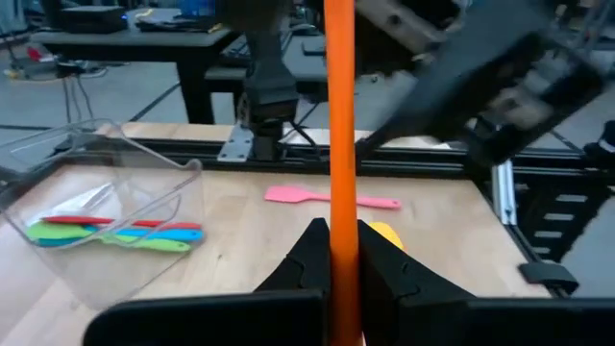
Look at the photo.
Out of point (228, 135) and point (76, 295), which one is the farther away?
Point (228, 135).
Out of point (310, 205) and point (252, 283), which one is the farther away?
Point (310, 205).
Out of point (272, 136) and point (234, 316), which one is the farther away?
Point (272, 136).
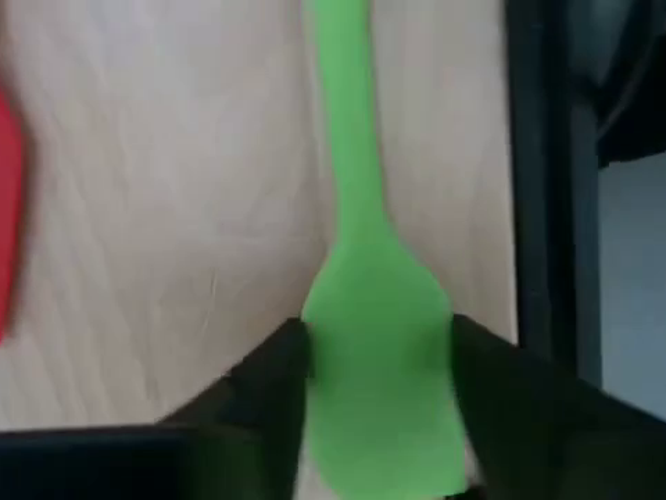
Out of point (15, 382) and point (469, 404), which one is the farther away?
Point (15, 382).
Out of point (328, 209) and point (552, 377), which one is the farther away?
Point (328, 209).
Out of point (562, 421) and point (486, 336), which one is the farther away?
Point (486, 336).
